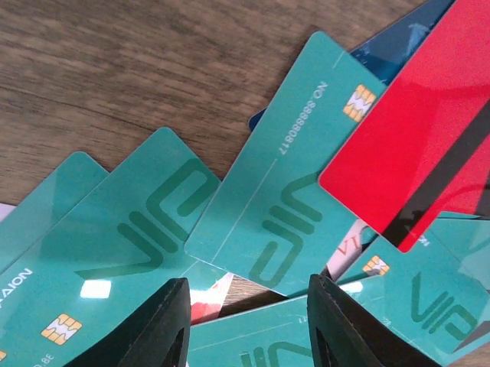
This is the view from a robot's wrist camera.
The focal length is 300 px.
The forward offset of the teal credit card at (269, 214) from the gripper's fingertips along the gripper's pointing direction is 2 cm.
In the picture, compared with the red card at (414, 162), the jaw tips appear lower.
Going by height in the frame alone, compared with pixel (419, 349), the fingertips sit higher.
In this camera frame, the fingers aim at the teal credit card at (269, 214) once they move up.
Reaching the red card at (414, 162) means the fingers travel 6 cm to the right, 3 cm up and 4 cm forward.
